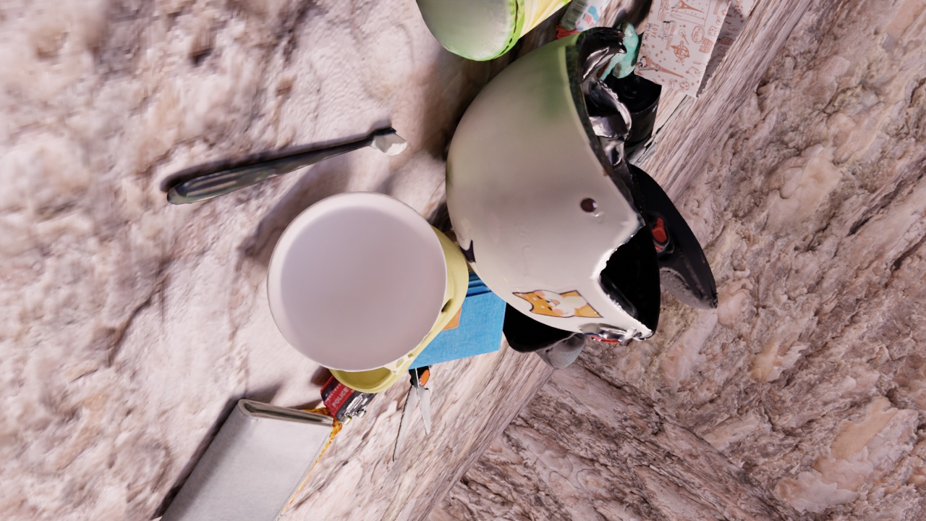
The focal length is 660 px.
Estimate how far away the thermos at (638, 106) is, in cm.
89.5
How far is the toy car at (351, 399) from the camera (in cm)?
68.5
